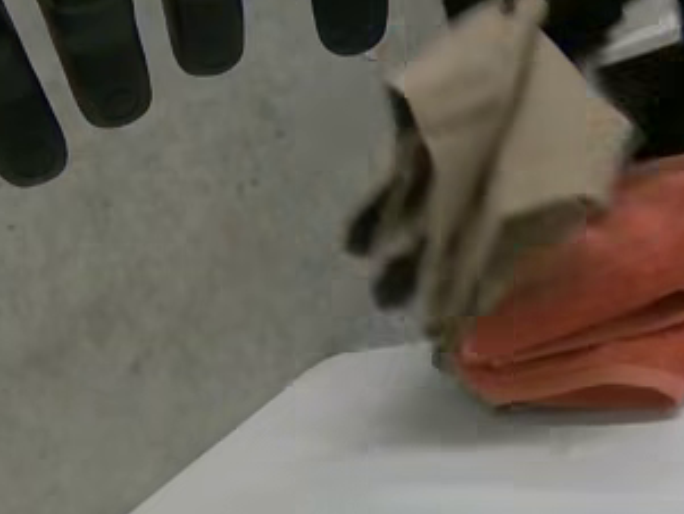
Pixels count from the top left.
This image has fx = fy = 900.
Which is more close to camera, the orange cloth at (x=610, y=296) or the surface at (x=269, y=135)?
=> orange cloth at (x=610, y=296)
